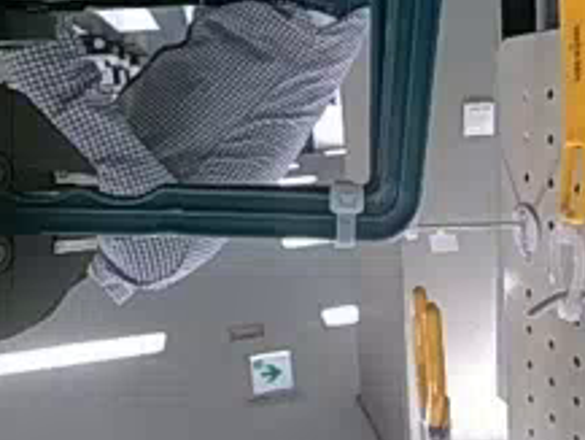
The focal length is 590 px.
Comparing the surface at (341,373) with the surface at (146,95), the object at greater depth is the surface at (341,373).
Comparing the surface at (281,411) with the surface at (311,66), the object at greater depth is the surface at (281,411).
Comparing the surface at (252,322) with the surface at (217,14), the object at greater depth is the surface at (252,322).
The surface at (146,95) and the surface at (341,373) are 3.02 metres apart.
As the crow flies, the surface at (281,411) to the surface at (311,66) is 2.93 metres.
